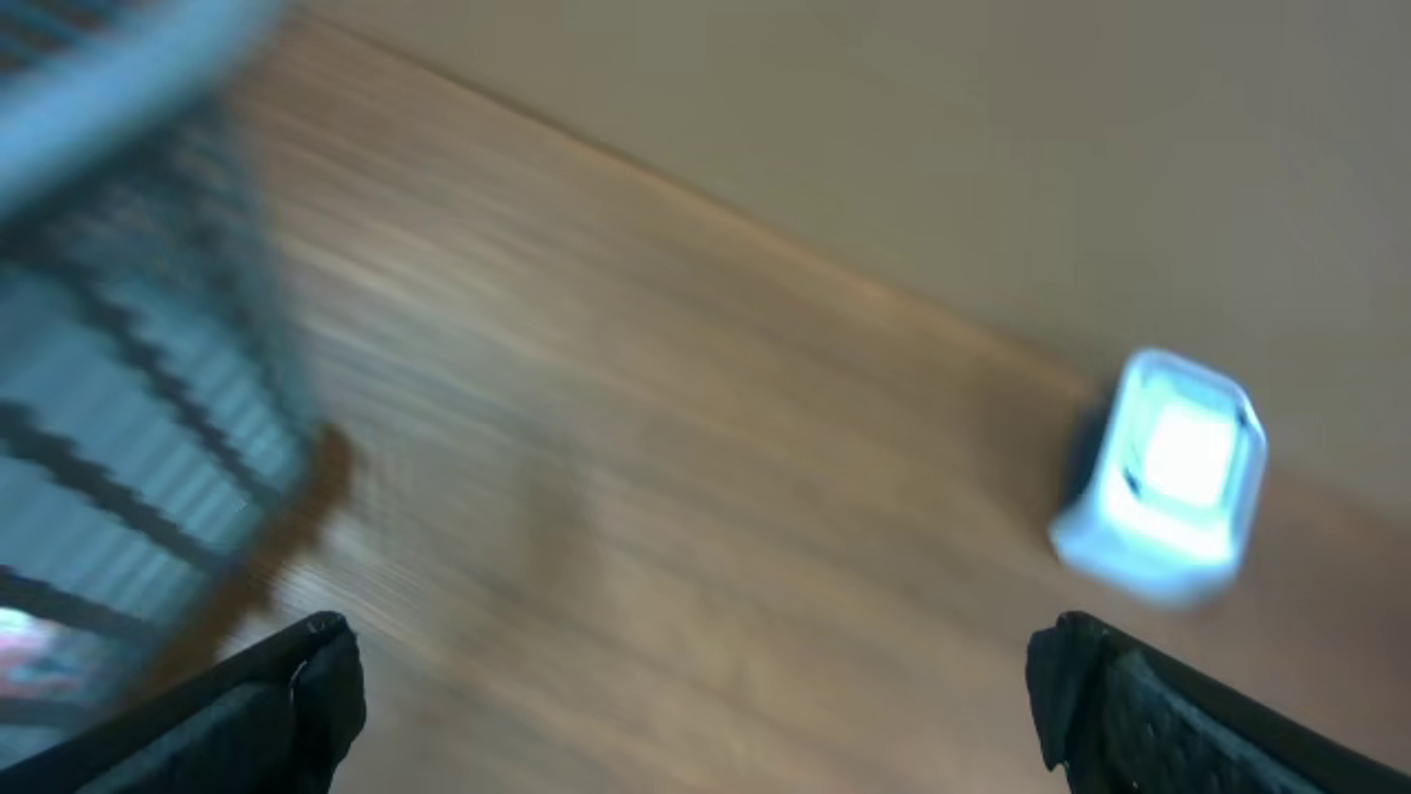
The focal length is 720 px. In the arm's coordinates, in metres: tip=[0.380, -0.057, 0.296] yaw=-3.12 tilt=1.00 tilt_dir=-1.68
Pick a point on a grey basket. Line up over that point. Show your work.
Grey basket: at (159, 411)
Where the gripper would land: (577, 773)
Error right in the picture ≈ -0.165 m
Error up in the picture ≈ 0.104 m
Picture right, in the arm's axes = (cos(yaw), sin(yaw)) = (cos(-3.12), sin(-3.12)) = (-1.000, -0.022)
Picture up, in the arm's axes = (-sin(yaw), cos(yaw)) = (0.022, -1.000)
Move = error right × picture right + error up × picture up = -0.165 × (-1.000, -0.022) + 0.104 × (0.022, -1.000) = (0.167, -0.100) m
New position = tip + move = (0.380, -0.057) + (0.167, -0.100) = (0.547, -0.157) m
Length of the move = √(0.167² + (-0.100)²) = 0.195 m
Lined up before the move (within 0.02 m)? 0.195 ≥ 0.02, so no
